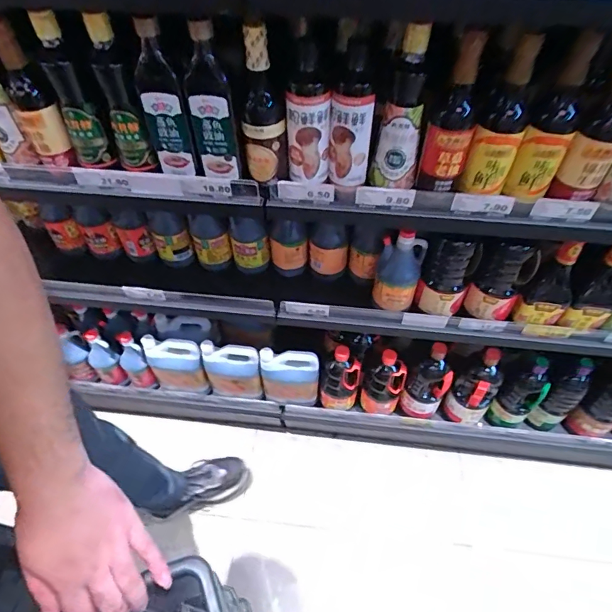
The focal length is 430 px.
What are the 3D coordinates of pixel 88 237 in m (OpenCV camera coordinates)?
(-0.498, -0.157, 0.991)

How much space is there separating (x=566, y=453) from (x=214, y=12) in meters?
1.262

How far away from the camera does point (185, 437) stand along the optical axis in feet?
4.336

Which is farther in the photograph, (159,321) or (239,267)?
(159,321)

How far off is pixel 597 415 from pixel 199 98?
1.092m

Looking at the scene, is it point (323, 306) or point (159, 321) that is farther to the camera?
point (159, 321)

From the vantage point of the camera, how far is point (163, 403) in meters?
1.256

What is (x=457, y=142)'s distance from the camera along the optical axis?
601 mm

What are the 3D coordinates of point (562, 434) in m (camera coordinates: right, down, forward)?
(0.647, 0.325, 1.095)

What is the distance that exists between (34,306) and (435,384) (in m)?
0.927

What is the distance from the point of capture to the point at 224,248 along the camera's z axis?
3.171 feet

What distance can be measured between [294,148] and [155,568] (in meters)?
0.549

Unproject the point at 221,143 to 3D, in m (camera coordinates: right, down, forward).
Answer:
(-0.126, -0.242, 0.646)

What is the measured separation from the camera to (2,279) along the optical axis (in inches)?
11.19

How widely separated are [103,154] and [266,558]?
977 mm

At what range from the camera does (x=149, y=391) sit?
122.2 cm

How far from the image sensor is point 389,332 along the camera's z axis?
923mm

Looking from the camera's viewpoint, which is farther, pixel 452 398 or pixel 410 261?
pixel 452 398

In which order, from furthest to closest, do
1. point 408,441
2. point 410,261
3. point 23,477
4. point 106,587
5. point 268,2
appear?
1. point 408,441
2. point 410,261
3. point 268,2
4. point 106,587
5. point 23,477

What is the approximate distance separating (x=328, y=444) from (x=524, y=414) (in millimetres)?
533

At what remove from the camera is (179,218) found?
943 mm

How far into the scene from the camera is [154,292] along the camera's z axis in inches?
37.35

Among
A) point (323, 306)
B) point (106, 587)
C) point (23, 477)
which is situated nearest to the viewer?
point (23, 477)
